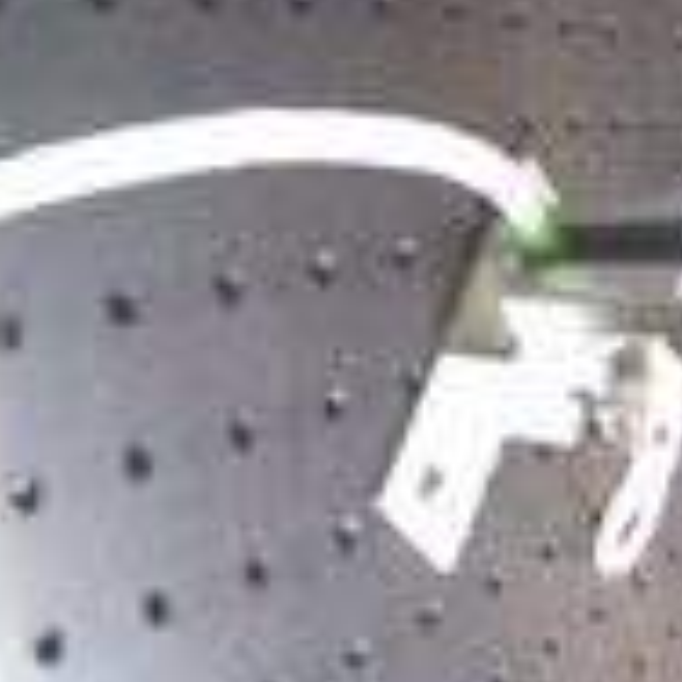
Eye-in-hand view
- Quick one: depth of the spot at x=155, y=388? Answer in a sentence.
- In this image, the depth of the spot at x=155, y=388 is roughly 16 centimetres.
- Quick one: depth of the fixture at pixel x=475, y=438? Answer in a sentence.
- In this image, the depth of the fixture at pixel x=475, y=438 is roughly 20 centimetres.
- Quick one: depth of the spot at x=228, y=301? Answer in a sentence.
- In this image, the depth of the spot at x=228, y=301 is roughly 17 centimetres.
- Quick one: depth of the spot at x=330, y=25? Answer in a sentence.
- In this image, the depth of the spot at x=330, y=25 is roughly 18 centimetres.
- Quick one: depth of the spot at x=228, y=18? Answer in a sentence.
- In this image, the depth of the spot at x=228, y=18 is roughly 16 centimetres.
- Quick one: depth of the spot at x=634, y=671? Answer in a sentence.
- In this image, the depth of the spot at x=634, y=671 is roughly 26 centimetres.
